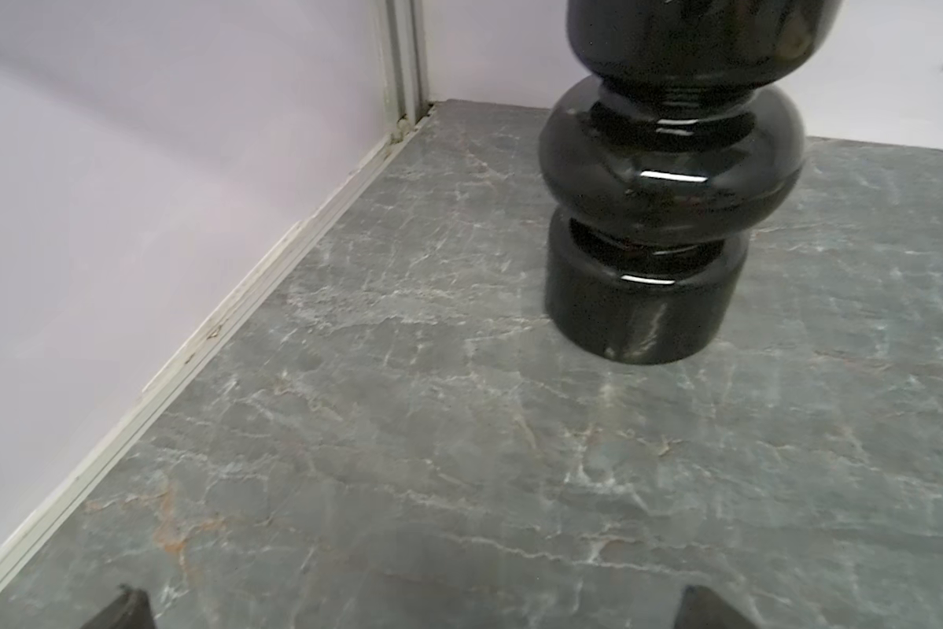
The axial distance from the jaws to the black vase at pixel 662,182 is 14.2 cm.
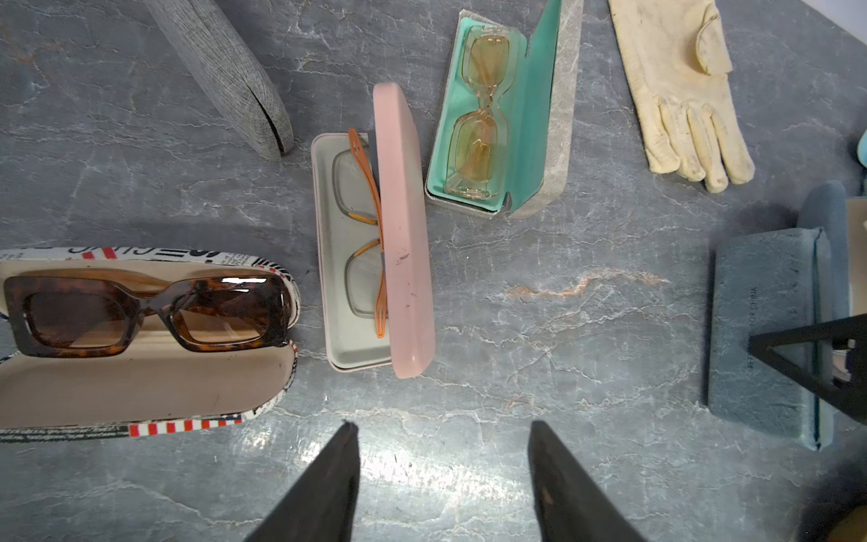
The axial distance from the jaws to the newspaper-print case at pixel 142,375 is 7.4 cm.
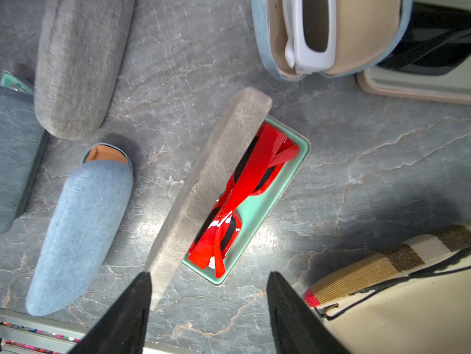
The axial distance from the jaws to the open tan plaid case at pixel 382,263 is 4.0 cm.
